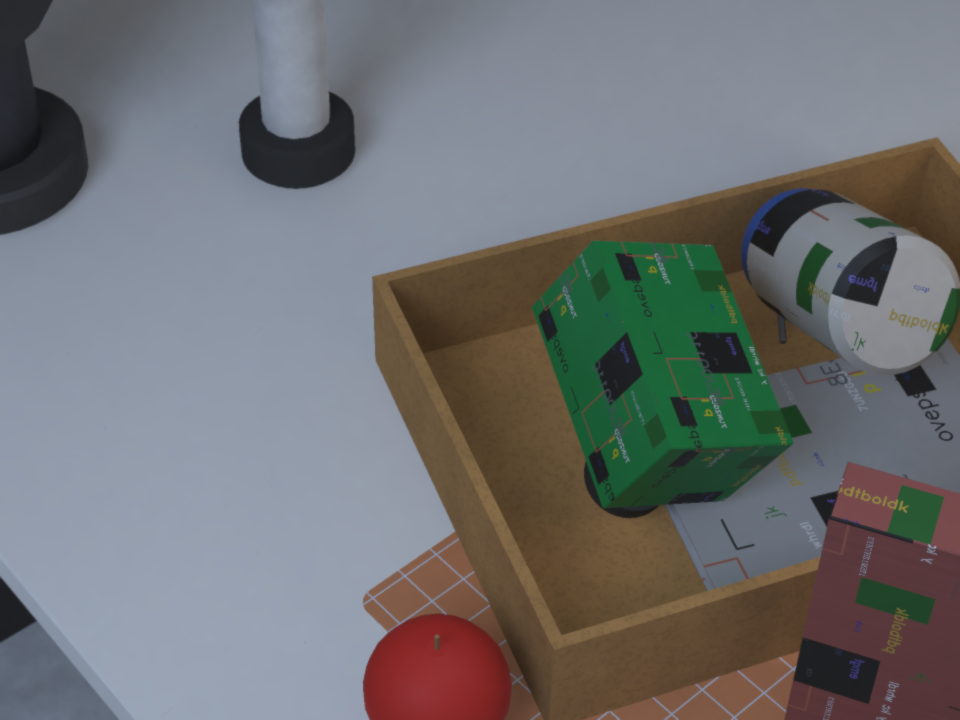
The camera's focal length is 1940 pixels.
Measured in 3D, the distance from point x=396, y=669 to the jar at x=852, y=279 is 35.6 centimeters.
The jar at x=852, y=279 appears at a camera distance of 113.5 centimeters.
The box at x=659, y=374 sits 107.8 centimeters from the camera.
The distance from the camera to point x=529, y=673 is 107.5 centimeters.
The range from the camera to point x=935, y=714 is 101.9 centimeters.
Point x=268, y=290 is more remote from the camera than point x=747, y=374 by 19.4 centimeters.
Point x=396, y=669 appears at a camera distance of 101.2 centimeters.
